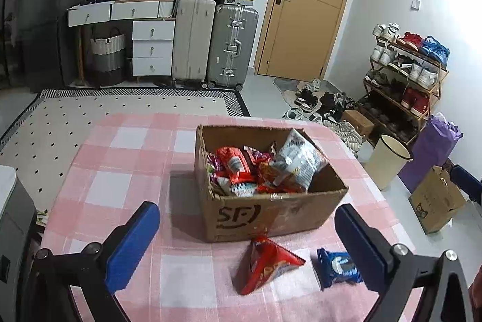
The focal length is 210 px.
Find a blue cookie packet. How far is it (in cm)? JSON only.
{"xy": [337, 267], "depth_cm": 27.3}
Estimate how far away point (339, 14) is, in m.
2.28
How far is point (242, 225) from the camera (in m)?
0.29
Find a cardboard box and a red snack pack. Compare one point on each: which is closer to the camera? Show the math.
Cardboard box: at (231, 219), depth ~ 27.1 cm
Red snack pack: at (232, 159), depth ~ 35.3 cm
Depths: 27.1 < 35.3
Closer: cardboard box
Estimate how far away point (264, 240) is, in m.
0.30
